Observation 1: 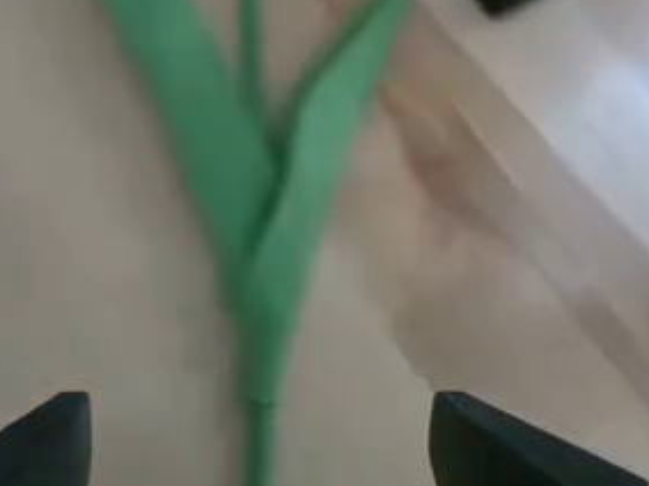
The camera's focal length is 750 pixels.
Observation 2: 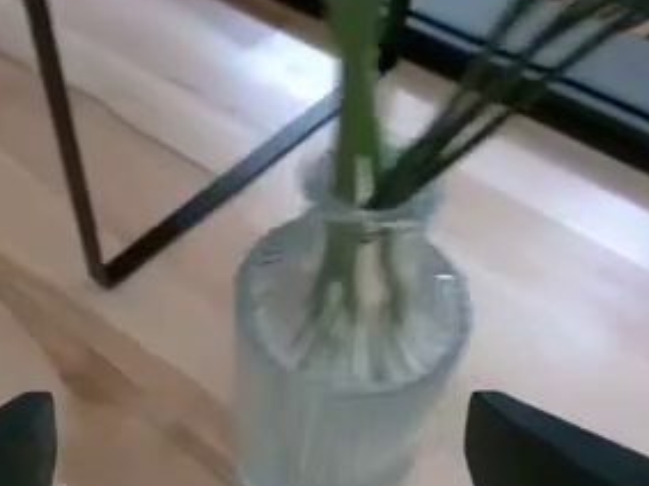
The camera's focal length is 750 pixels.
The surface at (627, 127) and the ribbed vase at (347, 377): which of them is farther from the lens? surface at (627, 127)
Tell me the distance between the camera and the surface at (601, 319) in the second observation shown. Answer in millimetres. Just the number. 301
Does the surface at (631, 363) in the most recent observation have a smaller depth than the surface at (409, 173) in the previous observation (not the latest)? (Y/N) N
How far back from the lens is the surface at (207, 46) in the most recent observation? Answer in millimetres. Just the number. 405
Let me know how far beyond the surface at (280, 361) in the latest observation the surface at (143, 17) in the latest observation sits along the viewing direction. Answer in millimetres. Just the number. 241
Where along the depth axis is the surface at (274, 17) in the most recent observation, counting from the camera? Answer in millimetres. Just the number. 426
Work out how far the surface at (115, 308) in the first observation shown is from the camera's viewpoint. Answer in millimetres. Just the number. 138
